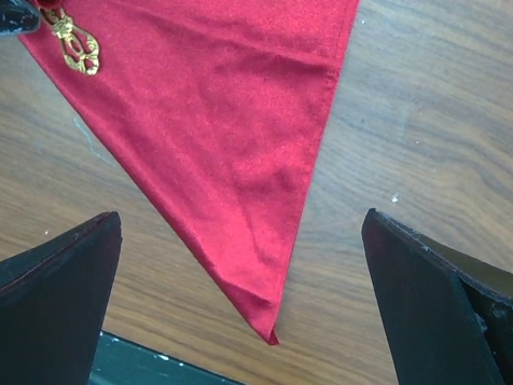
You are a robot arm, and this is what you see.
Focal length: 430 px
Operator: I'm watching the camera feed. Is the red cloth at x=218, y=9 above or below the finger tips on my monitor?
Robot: above
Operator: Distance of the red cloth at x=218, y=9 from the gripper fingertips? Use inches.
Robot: 6.4 inches
